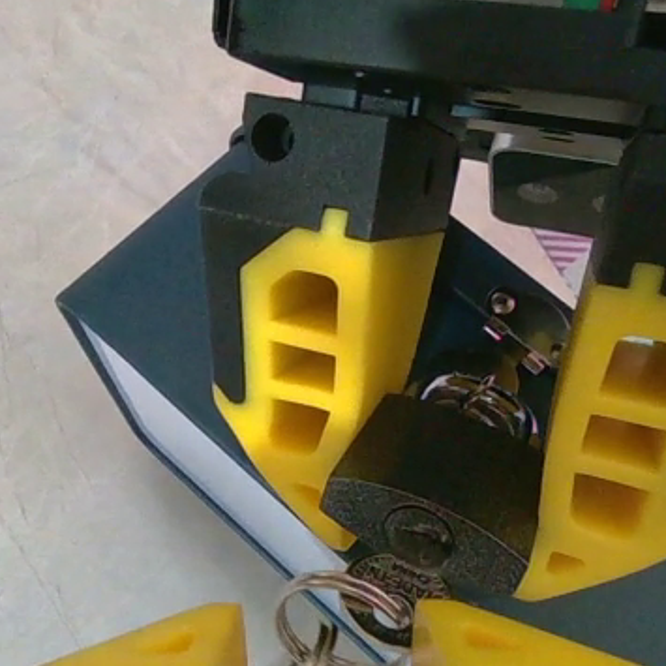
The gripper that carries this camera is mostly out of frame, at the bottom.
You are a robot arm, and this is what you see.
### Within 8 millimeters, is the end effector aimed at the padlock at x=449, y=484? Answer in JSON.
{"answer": false}

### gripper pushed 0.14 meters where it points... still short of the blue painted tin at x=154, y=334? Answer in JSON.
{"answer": false}

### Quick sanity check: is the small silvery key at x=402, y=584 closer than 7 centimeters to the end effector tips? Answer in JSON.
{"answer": true}

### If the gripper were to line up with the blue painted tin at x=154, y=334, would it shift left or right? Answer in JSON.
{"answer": "left"}

